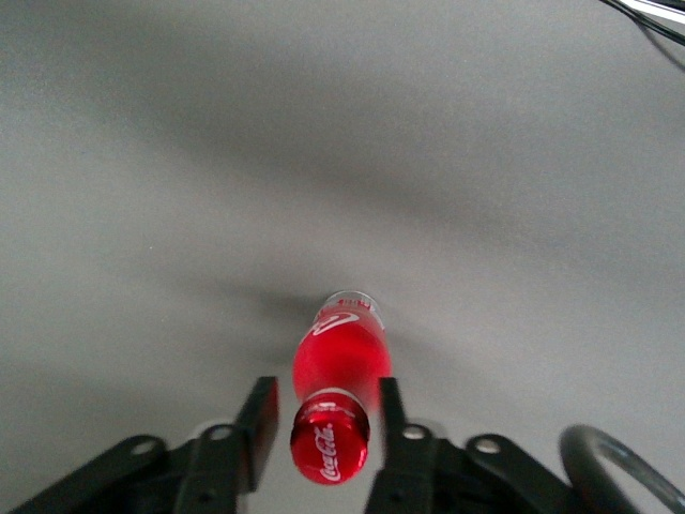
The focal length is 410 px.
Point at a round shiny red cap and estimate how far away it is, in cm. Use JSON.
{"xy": [329, 438], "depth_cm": 13.0}
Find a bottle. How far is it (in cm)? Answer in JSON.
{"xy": [340, 358], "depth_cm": 18.0}
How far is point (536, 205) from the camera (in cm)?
30.8
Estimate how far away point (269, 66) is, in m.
0.30
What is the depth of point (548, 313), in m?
0.31
